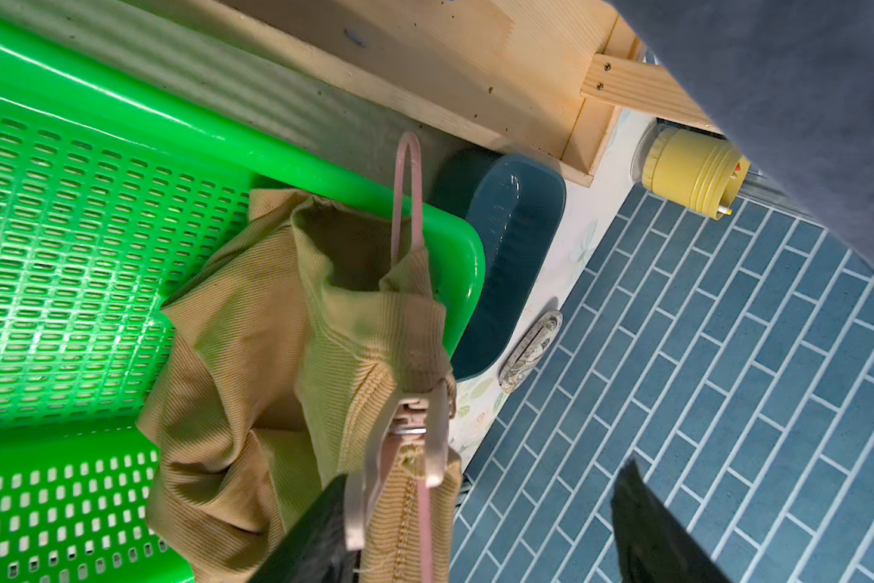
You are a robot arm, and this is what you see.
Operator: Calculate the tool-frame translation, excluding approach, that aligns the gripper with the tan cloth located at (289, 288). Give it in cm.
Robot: 13.1 cm left, 5.4 cm down
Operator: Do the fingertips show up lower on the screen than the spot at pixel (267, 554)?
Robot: no
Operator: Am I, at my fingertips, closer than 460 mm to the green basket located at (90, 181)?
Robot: yes
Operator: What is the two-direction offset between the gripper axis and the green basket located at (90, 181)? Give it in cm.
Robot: 20.9 cm left, 2.3 cm up
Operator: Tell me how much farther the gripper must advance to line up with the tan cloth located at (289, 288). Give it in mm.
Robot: 167 mm
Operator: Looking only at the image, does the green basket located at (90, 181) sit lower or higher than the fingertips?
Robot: higher
